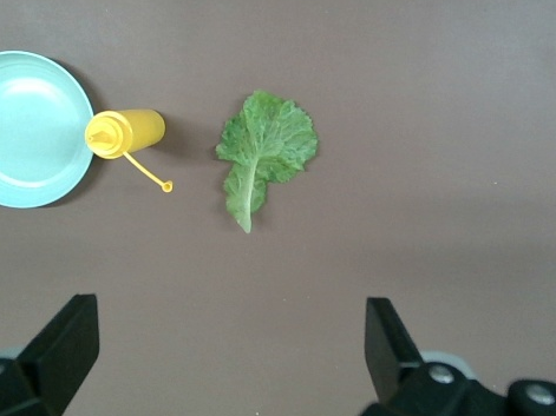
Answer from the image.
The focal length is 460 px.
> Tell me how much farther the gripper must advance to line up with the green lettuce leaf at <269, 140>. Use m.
approx. 0.412 m
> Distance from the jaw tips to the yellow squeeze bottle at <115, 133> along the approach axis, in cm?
approx. 28.2 cm
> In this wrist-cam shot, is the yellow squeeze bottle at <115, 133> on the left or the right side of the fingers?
left
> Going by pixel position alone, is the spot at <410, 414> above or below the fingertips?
below
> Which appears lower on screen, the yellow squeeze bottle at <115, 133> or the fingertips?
the fingertips
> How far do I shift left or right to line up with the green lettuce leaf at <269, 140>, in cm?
right 1.9 cm
